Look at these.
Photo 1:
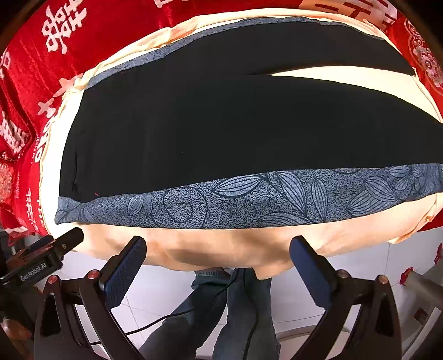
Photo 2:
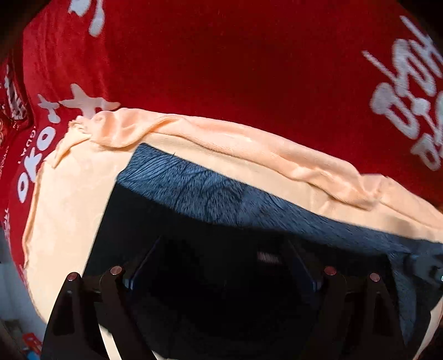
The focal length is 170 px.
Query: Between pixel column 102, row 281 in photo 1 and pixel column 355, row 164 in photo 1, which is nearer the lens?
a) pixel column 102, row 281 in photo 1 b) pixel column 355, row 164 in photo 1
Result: a
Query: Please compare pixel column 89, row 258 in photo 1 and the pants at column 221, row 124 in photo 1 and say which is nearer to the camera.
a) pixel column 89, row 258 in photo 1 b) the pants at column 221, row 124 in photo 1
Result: b
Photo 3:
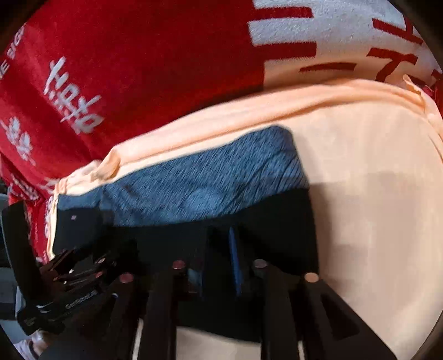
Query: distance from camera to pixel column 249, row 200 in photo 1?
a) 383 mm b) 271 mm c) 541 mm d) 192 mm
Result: d
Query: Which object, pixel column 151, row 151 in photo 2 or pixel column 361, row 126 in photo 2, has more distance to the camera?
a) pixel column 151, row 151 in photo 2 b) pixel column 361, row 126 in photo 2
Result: a
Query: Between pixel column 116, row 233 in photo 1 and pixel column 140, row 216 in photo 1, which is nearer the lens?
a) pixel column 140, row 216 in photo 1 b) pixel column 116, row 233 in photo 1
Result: a
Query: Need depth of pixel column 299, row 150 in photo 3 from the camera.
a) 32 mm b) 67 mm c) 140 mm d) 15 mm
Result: c
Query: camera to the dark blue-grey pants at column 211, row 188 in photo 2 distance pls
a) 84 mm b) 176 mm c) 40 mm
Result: b
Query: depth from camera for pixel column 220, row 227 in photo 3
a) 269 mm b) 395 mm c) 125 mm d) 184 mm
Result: c
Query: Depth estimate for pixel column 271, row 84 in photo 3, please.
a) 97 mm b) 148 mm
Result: b
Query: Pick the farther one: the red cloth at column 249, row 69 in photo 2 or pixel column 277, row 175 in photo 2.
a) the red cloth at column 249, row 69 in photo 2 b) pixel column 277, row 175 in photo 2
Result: b
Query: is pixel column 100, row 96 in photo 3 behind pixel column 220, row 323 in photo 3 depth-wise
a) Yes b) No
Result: a
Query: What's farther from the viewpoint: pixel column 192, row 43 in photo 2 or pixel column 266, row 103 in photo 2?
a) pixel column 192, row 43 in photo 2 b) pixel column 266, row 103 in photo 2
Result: b
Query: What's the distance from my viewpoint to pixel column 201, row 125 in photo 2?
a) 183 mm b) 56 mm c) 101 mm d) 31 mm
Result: a
